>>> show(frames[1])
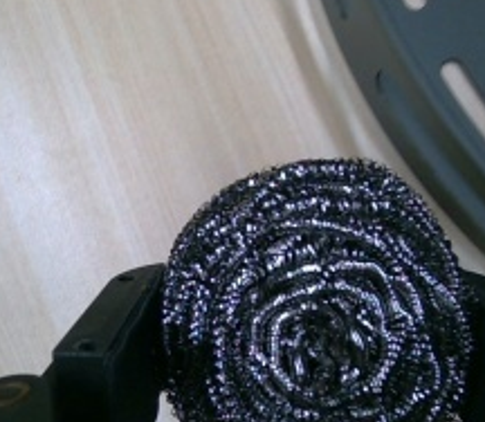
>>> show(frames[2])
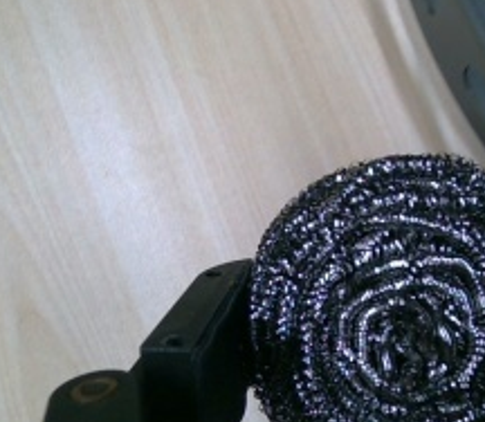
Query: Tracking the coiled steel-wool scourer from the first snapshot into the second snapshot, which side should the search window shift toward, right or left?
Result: right
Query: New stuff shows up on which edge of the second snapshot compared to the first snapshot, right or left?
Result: left
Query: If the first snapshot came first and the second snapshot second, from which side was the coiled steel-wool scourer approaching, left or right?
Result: left
